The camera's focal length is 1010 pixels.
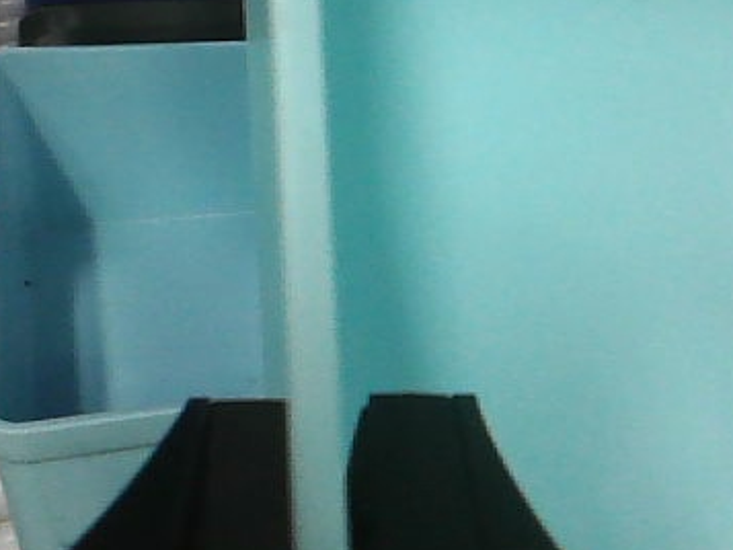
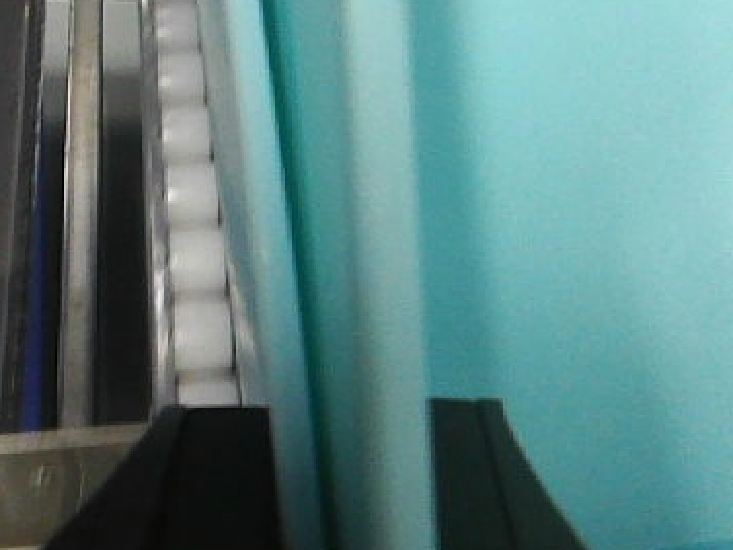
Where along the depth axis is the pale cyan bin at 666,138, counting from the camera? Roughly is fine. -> around 0.20 m
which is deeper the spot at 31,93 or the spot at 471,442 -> the spot at 31,93
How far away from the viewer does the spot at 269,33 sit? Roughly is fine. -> around 0.11 m
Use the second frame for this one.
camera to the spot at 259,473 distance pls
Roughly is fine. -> around 0.10 m
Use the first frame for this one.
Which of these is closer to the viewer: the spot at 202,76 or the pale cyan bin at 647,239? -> the pale cyan bin at 647,239
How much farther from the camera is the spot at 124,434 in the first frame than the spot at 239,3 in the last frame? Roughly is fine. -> 0.23 m
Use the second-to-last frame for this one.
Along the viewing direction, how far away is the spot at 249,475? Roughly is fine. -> around 0.10 m
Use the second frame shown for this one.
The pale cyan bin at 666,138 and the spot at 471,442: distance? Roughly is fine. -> around 0.12 m
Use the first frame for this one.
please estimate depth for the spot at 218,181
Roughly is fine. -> around 0.57 m
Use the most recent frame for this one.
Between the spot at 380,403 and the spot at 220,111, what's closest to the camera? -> the spot at 380,403
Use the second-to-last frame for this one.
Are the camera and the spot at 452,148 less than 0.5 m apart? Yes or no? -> yes
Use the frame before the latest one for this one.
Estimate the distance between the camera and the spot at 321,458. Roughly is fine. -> around 0.10 m
